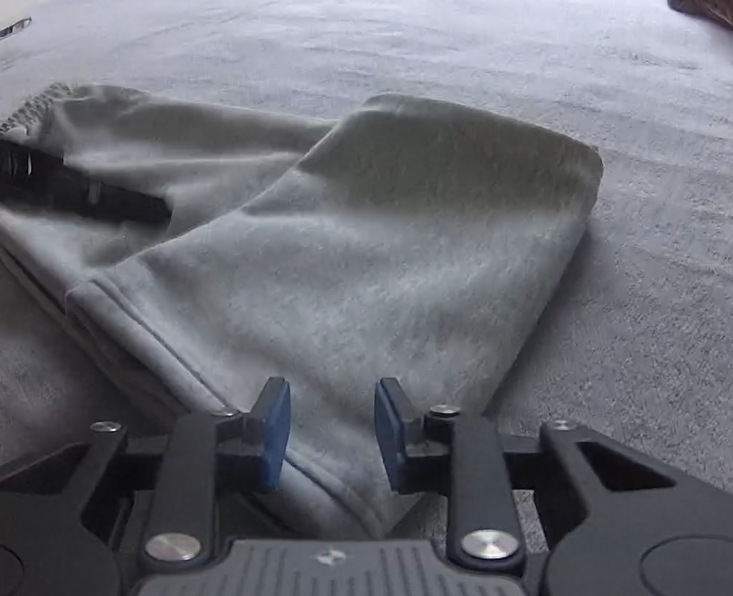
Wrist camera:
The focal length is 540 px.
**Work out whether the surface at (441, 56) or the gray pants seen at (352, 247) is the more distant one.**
The surface at (441, 56) is the more distant one.

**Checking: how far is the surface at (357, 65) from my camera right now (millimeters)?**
About 482 millimeters.

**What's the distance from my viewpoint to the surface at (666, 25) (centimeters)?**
About 60.4 centimeters.

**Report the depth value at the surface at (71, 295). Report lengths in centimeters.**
It's roughly 19.7 centimeters from the lens.

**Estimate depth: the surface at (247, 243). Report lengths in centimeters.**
It's roughly 23.9 centimeters from the lens.

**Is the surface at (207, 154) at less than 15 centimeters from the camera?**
no

